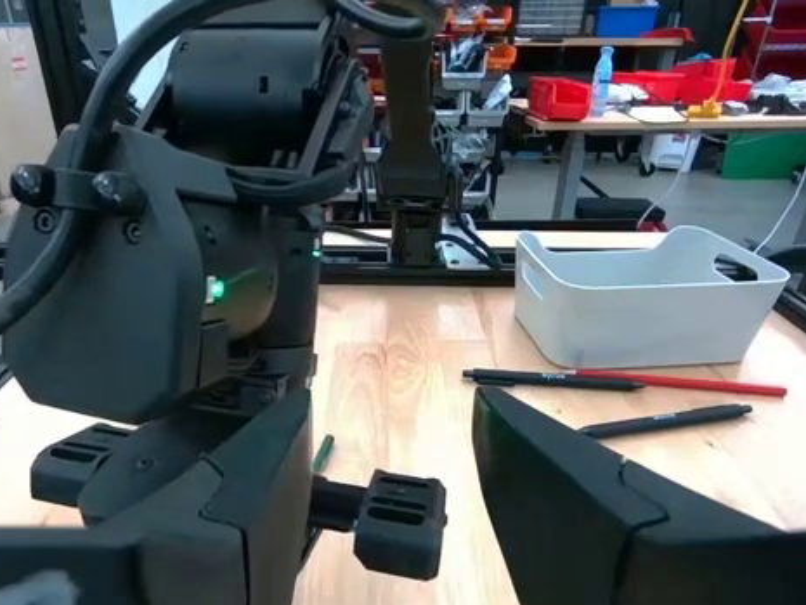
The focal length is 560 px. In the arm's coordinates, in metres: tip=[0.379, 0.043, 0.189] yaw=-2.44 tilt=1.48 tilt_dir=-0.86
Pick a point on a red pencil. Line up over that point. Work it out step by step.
Red pencil: at (656, 380)
Going straight down, the gripper lands: below the picture
Offset right in the picture ≈ 0.243 m
Offset up in the picture ≈ 0.298 m
Picture right, in the arm's axes = (cos(yaw), sin(yaw)) = (cos(-2.44), sin(-2.44)) = (-0.764, -0.645)
Picture up, in the arm's axes = (-sin(yaw), cos(yaw)) = (0.645, -0.764)
Move = offset right × picture right + offset up × picture up = 0.243 × (-0.764, -0.645) + 0.298 × (0.645, -0.764) = (0.007, -0.384) m
Goal = tip + move = (0.379, 0.043) + (0.007, -0.384) = (0.386, -0.341) m
Length of the move = √(0.007² + (-0.384)²) = 0.384 m
Lined up before moving (within 0.02 m)? 0.384 ≥ 0.02, so no
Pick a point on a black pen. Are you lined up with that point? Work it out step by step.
Black pen: at (721, 413)
Going straight down, the gripper lands: below the picture
Offset right in the picture ≈ 0.269 m
Offset up in the picture ≈ 0.253 m
Picture right, in the arm's axes = (cos(yaw), sin(yaw)) = (cos(-2.44), sin(-2.44)) = (-0.764, -0.645)
Picture up, in the arm's axes = (-sin(yaw), cos(yaw)) = (0.645, -0.764)
Move = offset right × picture right + offset up × picture up = 0.269 × (-0.764, -0.645) + 0.253 × (0.645, -0.764) = (-0.042, -0.367) m
Goal = tip + move = (0.379, 0.043) + (-0.042, -0.367) = (0.337, -0.324) m
Length of the move = √((-0.042)² + (-0.367)²) = 0.369 m
Lined up (within 0.02 m)? 0.369 ≥ 0.02, so no
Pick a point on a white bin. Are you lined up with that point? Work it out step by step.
White bin: at (617, 309)
Going straight down, the gripper lands: below the picture
Offset right in the picture ≈ 0.207 m
Offset up in the picture ≈ 0.313 m
Picture right, in the arm's axes = (cos(yaw), sin(yaw)) = (cos(-2.44), sin(-2.44)) = (-0.764, -0.645)
Picture up, in the arm's axes = (-sin(yaw), cos(yaw)) = (0.645, -0.764)
Move = offset right × picture right + offset up × picture up = 0.207 × (-0.764, -0.645) + 0.313 × (0.645, -0.764) = (0.044, -0.373) m
Goal = tip + move = (0.379, 0.043) + (0.044, -0.373) = (0.423, -0.330) m
Length of the move = √(0.044² + (-0.373)²) = 0.376 m
Lined up (within 0.02 m)? 0.376 ≥ 0.02, so no
